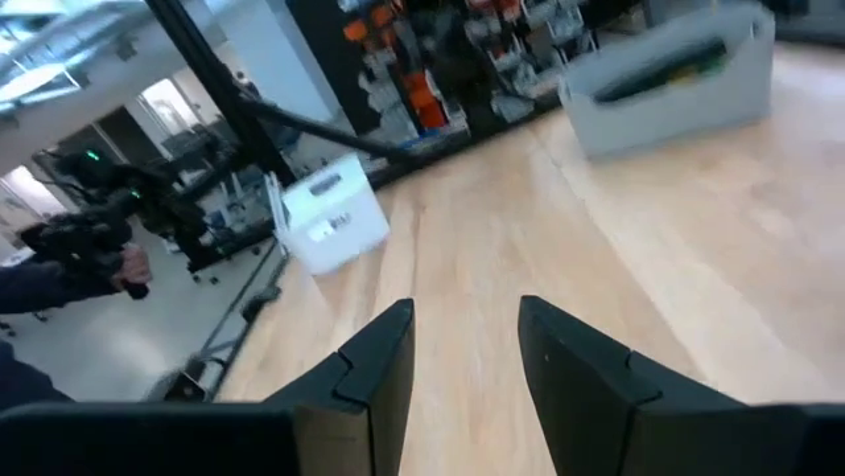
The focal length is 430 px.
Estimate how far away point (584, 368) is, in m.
0.070
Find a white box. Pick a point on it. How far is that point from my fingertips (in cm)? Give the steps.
Where the fingertips would meet: at (466, 312), depth ≈ 10.9 cm
White box: at (336, 226), depth ≈ 54.3 cm
Forward = object depth − fingertip depth = 54.3 − 10.9 = 43.4 cm
Right of the fingertips ≈ -12.3 cm
Down from the fingertips ≈ -3.5 cm
Total distance = √(forward² + right² + down²) = √(43.4² + (-12.3)² + (-3.5)²) = 45.2 cm
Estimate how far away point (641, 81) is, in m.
0.497
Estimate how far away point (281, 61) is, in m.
4.693
